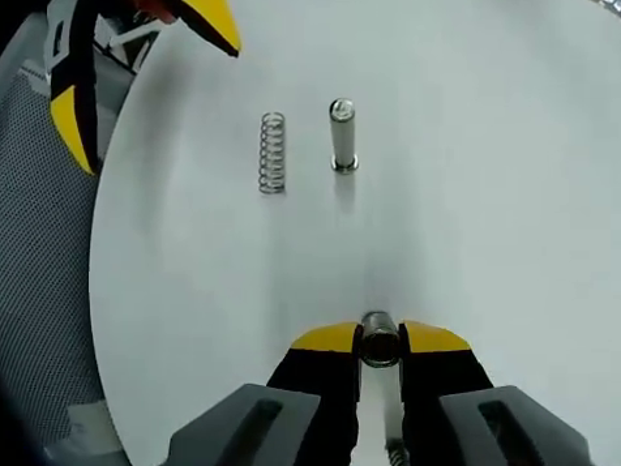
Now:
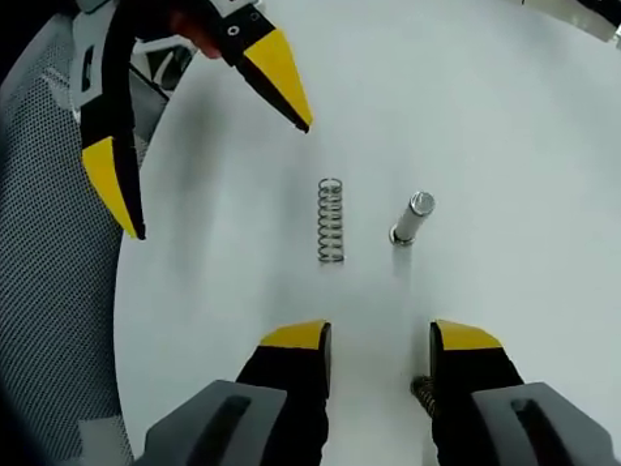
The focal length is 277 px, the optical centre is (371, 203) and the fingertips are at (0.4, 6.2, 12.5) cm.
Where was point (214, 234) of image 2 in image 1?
[171, 182]
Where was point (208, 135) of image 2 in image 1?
[169, 97]
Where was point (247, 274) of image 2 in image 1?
[197, 215]
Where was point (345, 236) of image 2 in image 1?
[286, 167]
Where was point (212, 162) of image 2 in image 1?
[172, 120]
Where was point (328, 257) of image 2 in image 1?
[269, 186]
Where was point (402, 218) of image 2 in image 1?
[333, 135]
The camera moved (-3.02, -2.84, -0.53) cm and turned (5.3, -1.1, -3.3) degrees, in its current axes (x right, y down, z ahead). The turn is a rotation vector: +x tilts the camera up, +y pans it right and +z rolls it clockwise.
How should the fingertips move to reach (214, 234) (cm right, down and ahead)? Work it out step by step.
Same point in image 1: (171, 182)
Lens distortion: too large to triangulate
Estimated depth ≈ 16.6 cm
Right of the camera ≈ -10.7 cm
Down from the camera ≈ 2.1 cm
From the fingertips = (right, down, depth) - fingertips = (-10.7, 2.1, 16.6) - (0.4, 6.2, 12.5) = (-11.1, -4.1, 4.1) cm
Between the fingers? no
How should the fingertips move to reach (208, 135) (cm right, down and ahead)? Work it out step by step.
Same point in image 1: (169, 97)
Lens distortion: too large to triangulate
Estimated depth ≈ 19.6 cm
Right of the camera ≈ -13.5 cm
Down from the camera ≈ -5.6 cm
From the fingertips = (right, down, depth) - fingertips = (-13.5, -5.6, 19.6) - (0.4, 6.2, 12.5) = (-13.9, -11.8, 7.1) cm
Between the fingers? no
